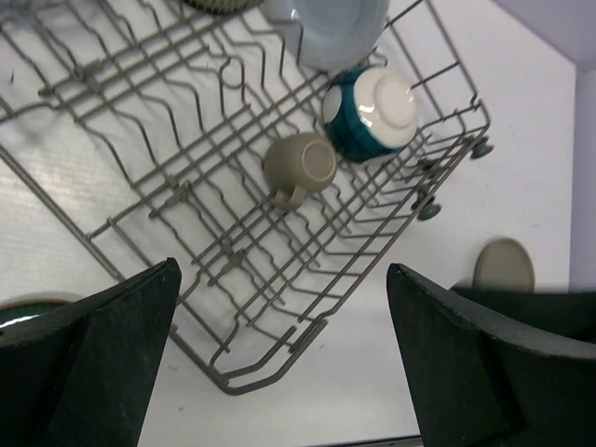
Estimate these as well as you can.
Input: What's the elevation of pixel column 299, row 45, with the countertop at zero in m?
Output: 0.022 m
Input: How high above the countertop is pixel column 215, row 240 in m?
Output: 0.000 m
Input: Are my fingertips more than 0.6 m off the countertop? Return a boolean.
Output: False
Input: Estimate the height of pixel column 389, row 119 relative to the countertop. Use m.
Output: 0.075 m
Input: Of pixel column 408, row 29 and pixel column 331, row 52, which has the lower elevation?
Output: Pixel column 408, row 29
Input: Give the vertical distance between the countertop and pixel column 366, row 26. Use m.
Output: 0.100 m
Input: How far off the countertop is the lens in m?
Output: 0.363 m
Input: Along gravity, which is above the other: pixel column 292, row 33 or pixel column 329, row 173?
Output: Pixel column 329, row 173
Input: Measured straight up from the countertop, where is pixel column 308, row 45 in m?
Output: 0.030 m
